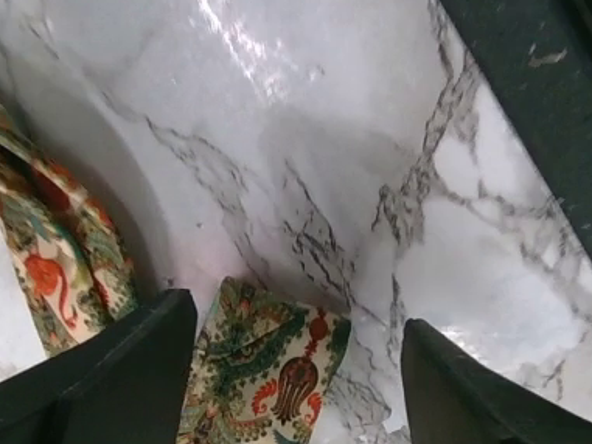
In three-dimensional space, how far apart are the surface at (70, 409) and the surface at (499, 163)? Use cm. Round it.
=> It comes to 12 cm.
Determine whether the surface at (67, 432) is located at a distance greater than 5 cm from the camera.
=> yes
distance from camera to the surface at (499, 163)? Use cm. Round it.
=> 16 cm or so.
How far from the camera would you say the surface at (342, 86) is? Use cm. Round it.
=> Around 16 cm.
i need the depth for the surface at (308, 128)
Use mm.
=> It's 167 mm away.
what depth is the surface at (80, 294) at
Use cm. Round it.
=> That's 17 cm.
